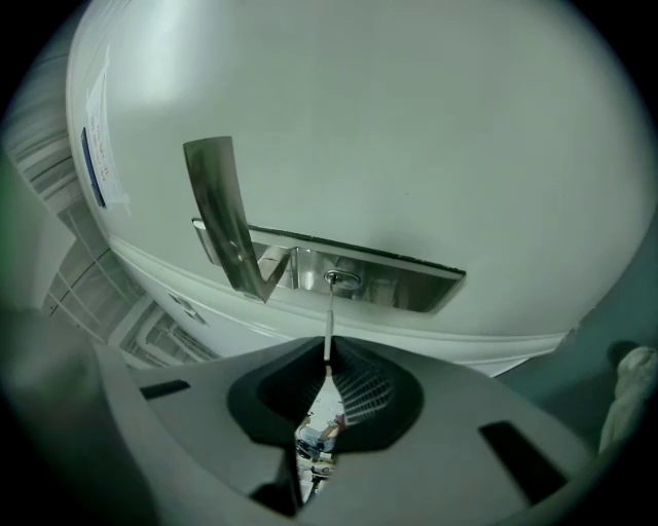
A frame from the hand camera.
[request] The surface at 412,301 is it farther from camera than the lever handle at pixel 220,220?
[reply] yes
[request] The lock plate at pixel 401,291 — depth? Give it in centimeters.
[reply] 14.8 cm
[request] Looking at this photo, what's the depth of the round keyhole at pixel 342,277? Give it in centimeters.
[reply] 14.8 cm
[request] Depth check: which is nearer the camera, the surface at 451,177 or the surface at 353,235?
[reply] the surface at 451,177
[request] I'm trying to tell which is farther from the camera, the surface at 268,130 or the surface at 340,249.
[reply] the surface at 340,249
[request] Estimate the distance from the camera to the surface at 376,227. Give it in centimeters.
[reply] 12.0 cm
[request] What's the distance to the surface at 259,291 from the camera position? Give it in centimeters.
[reply] 12.0 cm
